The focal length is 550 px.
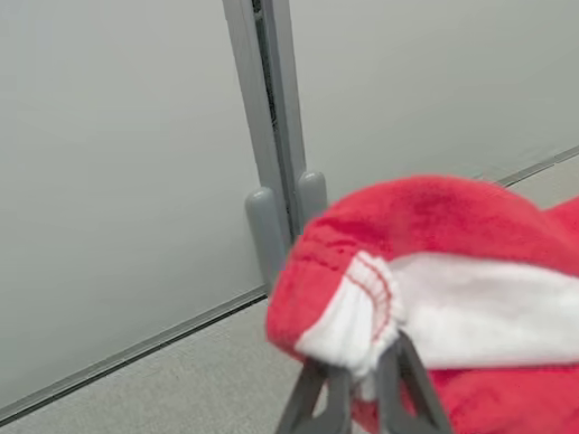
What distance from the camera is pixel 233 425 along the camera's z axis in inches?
12.54

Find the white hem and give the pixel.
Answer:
[360,323]

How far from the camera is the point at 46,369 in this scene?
545 millimetres

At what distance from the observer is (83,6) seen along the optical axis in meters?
0.393

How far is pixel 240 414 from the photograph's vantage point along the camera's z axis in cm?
32.5
